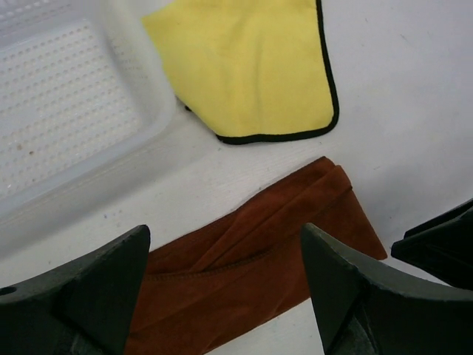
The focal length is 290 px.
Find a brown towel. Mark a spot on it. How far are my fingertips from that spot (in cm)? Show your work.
Where the fingertips would meet: pixel (225, 227), depth ≈ 14.8 cm
Brown towel: pixel (224, 279), depth ≈ 32.8 cm
Forward = object depth − fingertip depth = 32.8 − 14.8 = 18.0 cm
Right of the fingertips ≈ -1.1 cm
Down from the fingertips ≈ 8.9 cm
Distance = √(forward² + right² + down²) = √(18.0² + (-1.1)² + 8.9²) = 20.1 cm
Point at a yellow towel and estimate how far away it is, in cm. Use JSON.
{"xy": [245, 62], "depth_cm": 38.3}
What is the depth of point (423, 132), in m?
0.395
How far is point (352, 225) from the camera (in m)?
0.358
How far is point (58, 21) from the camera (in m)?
0.363
